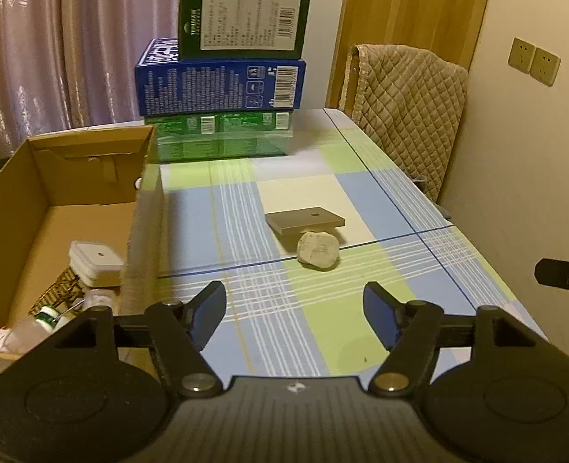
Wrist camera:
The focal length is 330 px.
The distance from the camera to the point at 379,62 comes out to 27.3 inches.
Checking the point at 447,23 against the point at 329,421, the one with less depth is the point at 329,421.
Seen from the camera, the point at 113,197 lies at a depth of 17.9 inches.
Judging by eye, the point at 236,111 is 20.7 inches from the camera.
